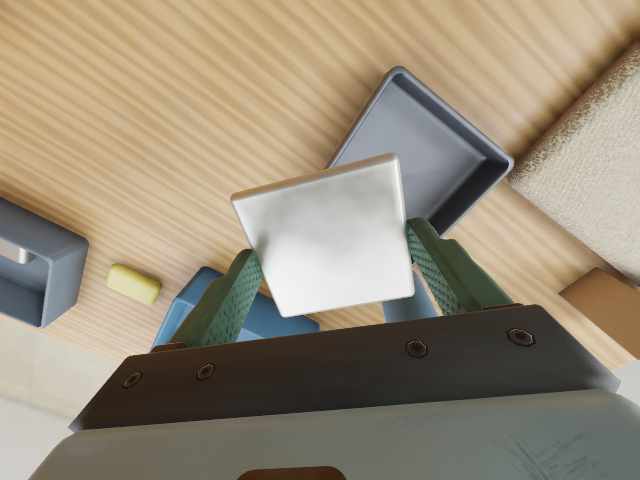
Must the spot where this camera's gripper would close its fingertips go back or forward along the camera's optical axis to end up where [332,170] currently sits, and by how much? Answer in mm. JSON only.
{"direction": "back", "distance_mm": 28}

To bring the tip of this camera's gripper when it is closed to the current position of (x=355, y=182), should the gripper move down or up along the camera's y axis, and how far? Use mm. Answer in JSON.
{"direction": "up", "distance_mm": 34}

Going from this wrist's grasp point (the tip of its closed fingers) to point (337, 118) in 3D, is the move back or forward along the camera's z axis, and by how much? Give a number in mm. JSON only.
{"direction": "forward", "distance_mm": 138}

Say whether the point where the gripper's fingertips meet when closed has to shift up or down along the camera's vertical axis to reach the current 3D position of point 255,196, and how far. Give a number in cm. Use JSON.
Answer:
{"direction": "up", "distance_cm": 2.8}

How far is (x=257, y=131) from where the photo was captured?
0.302 m

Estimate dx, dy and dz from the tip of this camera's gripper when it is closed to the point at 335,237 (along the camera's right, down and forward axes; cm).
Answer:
(0.2, -0.6, -1.3)

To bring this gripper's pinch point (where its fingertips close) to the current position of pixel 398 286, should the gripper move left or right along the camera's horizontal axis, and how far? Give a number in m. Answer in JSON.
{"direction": "right", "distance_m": 0.041}

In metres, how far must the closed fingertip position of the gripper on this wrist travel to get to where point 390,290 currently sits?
0.045

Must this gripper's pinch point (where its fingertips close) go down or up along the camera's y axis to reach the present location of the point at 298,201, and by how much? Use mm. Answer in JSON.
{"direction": "up", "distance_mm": 25}

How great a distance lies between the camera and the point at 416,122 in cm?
28.3

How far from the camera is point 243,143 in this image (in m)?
0.309

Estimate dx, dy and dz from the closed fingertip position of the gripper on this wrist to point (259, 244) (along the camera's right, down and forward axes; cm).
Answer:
(-4.1, -0.2, -0.8)

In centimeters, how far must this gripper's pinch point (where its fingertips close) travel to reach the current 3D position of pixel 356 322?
31.7

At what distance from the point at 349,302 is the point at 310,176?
8.3 cm

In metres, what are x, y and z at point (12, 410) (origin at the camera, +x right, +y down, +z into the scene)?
(-2.334, 1.294, 1.916)

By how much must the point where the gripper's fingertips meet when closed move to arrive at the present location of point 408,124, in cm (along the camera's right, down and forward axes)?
(9.3, -13.5, 13.1)

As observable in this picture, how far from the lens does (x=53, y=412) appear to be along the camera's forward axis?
6.630 ft

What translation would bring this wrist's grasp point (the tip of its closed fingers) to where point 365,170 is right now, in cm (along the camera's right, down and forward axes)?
(1.6, -3.9, -3.0)

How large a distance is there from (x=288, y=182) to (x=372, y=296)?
0.283 ft

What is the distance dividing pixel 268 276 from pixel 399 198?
0.289 ft
